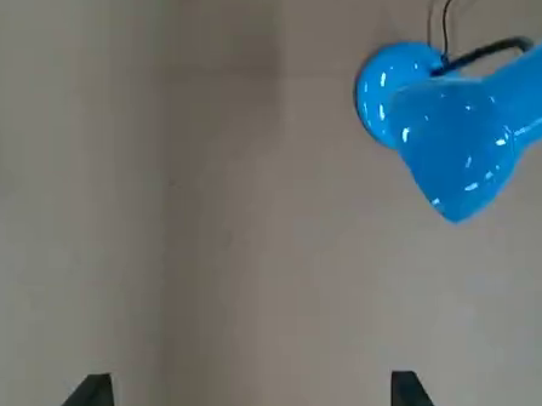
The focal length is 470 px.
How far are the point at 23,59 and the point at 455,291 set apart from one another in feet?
2.07

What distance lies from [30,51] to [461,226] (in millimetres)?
595

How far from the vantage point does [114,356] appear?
0.61 m

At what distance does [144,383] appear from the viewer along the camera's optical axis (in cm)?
61.1

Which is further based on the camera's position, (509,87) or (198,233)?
(198,233)

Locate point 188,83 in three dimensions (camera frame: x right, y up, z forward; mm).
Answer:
(-104, 152, 599)

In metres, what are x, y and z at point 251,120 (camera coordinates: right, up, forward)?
(-0.025, 0.105, 0.604)

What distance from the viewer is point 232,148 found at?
1.982 feet

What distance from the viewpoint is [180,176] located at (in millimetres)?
603

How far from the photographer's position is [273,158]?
1.991 feet

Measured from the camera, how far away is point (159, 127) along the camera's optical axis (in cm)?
59.9

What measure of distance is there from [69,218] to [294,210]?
0.28 meters

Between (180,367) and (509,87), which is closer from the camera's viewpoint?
(509,87)

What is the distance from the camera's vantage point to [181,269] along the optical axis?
60.8 centimetres

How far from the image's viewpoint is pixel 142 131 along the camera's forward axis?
1.964 ft

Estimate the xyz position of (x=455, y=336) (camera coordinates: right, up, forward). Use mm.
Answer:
(251, -182, 627)

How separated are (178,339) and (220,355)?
58 mm

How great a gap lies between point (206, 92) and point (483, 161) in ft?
1.29

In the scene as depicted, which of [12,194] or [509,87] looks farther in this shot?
[12,194]

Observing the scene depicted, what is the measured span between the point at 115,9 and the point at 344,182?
1.186 feet

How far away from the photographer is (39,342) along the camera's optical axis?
604 mm
